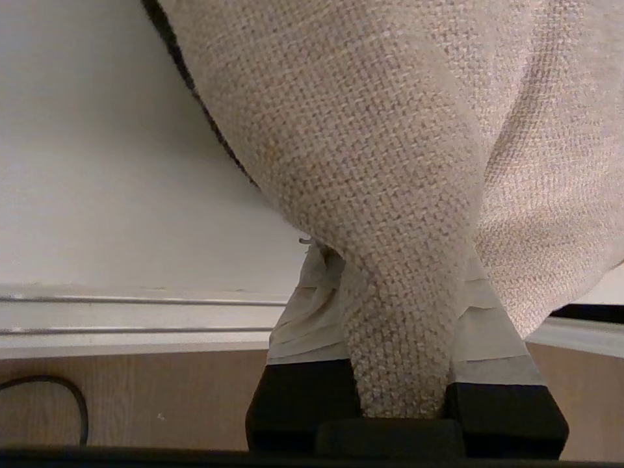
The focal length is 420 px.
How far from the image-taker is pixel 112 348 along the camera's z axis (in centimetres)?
57.6

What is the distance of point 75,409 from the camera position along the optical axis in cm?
59.8

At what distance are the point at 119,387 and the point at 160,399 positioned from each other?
0.199 feet

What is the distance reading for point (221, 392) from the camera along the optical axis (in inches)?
27.39

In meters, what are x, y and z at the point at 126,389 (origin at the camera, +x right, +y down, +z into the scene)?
(-0.265, 0.224, 0.629)

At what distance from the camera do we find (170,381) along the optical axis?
66.0 cm

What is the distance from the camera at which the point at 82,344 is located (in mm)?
559

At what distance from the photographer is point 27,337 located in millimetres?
532

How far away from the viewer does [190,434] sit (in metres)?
0.66

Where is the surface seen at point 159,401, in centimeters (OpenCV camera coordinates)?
(-22.6, 25.0, 64.8)

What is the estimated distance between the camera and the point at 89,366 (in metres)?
0.61
